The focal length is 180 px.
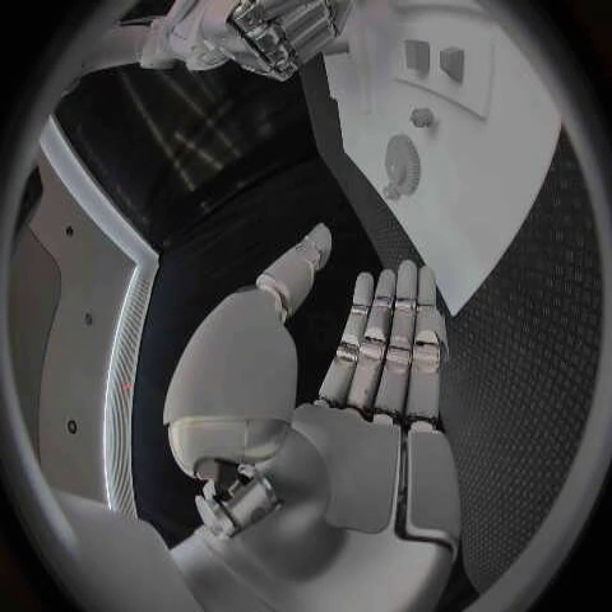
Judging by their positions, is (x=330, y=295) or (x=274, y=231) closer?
(x=330, y=295)

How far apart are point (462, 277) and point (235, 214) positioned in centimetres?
164.4

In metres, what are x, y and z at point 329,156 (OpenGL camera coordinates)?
(0.065, 0.377, -0.468)

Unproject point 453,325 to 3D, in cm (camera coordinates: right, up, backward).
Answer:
(19.2, -2.2, -18.2)

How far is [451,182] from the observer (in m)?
0.12

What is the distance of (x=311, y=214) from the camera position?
3.696ft

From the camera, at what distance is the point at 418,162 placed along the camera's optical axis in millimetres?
148

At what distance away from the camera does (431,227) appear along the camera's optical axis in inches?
6.78

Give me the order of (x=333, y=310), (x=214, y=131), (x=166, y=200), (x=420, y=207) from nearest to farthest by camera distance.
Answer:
(x=420, y=207)
(x=333, y=310)
(x=214, y=131)
(x=166, y=200)

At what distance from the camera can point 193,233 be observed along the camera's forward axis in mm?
1528

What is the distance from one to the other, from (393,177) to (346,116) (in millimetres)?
188

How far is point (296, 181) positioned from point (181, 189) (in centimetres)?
119.0

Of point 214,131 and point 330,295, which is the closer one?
point 330,295

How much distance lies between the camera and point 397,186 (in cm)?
19.3

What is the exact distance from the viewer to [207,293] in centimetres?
107.4

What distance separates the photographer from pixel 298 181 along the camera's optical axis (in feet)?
4.44

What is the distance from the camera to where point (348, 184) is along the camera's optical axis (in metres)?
0.41

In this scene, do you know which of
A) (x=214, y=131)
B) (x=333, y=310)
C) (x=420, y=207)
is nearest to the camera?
(x=420, y=207)

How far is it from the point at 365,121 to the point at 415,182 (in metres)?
0.14

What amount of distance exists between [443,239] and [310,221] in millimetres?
1025

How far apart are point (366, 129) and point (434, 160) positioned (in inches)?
5.98

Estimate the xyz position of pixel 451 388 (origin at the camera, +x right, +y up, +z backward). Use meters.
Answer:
(0.222, -0.104, -0.201)

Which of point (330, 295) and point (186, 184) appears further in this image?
point (186, 184)
